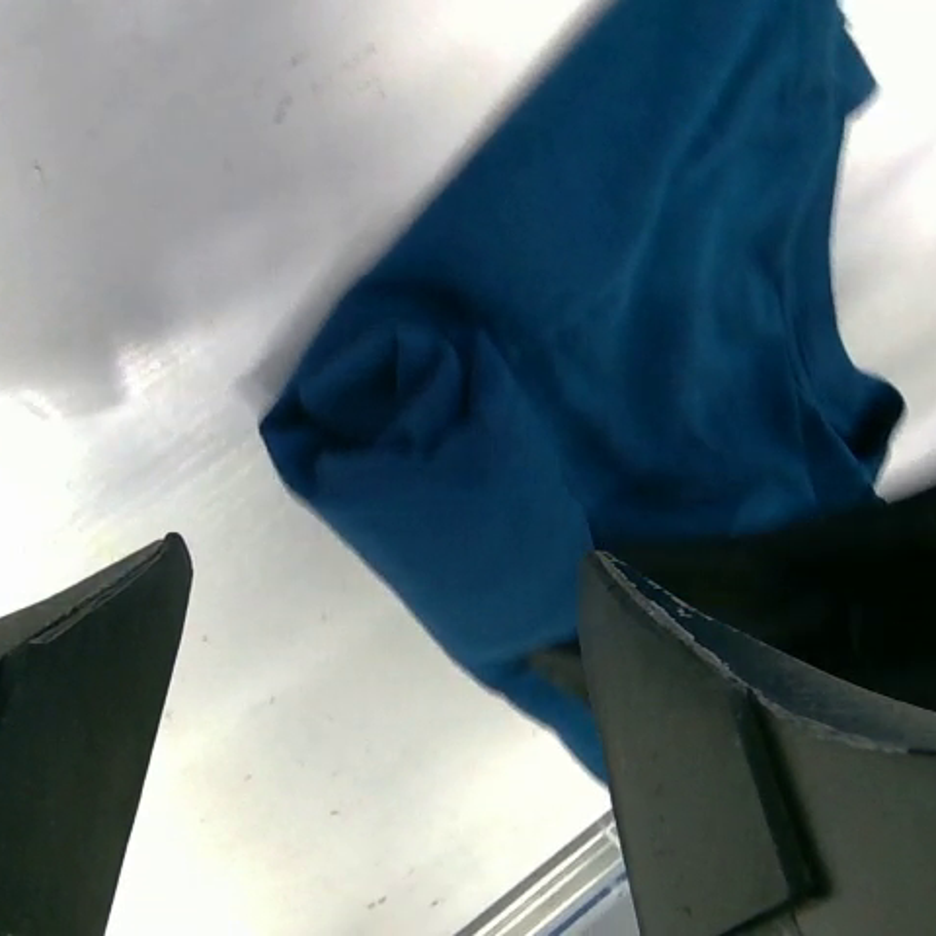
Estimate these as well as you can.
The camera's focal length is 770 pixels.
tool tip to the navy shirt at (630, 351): 0.126 meters.
